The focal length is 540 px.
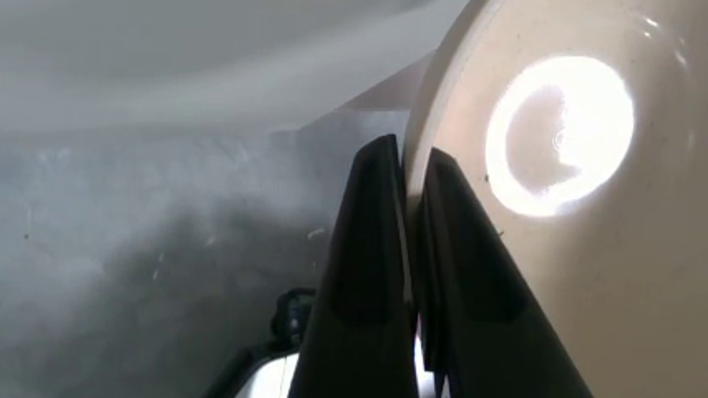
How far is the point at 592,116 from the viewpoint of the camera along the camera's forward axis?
16.3 cm

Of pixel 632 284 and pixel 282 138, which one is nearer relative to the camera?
pixel 632 284

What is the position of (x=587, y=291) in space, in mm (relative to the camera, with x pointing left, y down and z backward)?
(-75, 29, -171)

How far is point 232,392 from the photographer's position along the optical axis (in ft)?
1.673

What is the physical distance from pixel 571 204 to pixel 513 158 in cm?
2.9

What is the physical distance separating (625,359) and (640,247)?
0.036m

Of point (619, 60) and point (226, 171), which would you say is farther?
point (226, 171)

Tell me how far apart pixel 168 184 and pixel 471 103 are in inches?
24.61

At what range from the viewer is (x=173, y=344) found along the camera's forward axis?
2.319ft

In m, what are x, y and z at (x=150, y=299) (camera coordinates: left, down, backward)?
(0.259, 0.127, -0.696)

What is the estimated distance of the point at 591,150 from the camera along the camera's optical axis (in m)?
0.168

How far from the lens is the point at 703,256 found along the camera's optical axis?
16.5 cm

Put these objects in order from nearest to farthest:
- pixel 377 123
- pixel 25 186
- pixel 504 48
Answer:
pixel 504 48 < pixel 25 186 < pixel 377 123

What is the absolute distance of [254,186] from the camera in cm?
74.9

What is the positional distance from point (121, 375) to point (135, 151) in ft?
0.923

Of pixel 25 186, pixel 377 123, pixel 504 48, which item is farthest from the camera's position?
pixel 377 123

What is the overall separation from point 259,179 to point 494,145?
0.619 metres

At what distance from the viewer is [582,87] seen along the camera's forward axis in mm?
158

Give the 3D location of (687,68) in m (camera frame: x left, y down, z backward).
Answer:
(-0.100, -0.039, -0.158)

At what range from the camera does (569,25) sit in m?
0.143

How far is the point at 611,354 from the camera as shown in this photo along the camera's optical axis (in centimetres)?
16.3

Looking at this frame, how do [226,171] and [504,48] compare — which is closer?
[504,48]

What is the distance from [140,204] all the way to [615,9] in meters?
0.649
